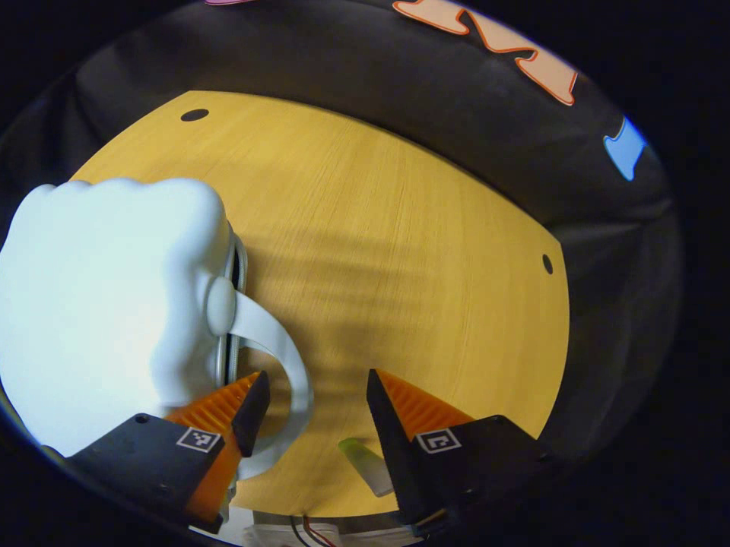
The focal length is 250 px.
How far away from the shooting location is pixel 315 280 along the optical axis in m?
0.232

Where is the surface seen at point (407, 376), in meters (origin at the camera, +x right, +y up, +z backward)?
(0.049, -0.122, -0.235)

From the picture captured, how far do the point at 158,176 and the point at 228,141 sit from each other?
4.37 inches

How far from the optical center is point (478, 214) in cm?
36.8

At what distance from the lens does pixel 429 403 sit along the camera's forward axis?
10.5 centimetres

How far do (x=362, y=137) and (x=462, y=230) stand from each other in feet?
0.733

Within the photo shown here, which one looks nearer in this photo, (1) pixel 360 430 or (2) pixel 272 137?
(1) pixel 360 430

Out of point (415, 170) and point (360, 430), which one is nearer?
point (360, 430)

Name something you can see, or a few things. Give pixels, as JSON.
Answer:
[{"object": "suitcase", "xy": [108, 304]}]

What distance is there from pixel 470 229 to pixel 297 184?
10.10 inches

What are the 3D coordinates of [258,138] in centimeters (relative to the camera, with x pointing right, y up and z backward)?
(-13.7, 21.8, -26.7)

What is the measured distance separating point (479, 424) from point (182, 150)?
1.377 feet

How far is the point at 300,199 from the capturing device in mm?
257

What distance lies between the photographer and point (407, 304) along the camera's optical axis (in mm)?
261

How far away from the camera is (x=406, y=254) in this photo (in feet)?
0.924

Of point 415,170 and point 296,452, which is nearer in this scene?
point 296,452

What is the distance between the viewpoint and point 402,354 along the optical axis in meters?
0.240

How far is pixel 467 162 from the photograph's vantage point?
38.1cm
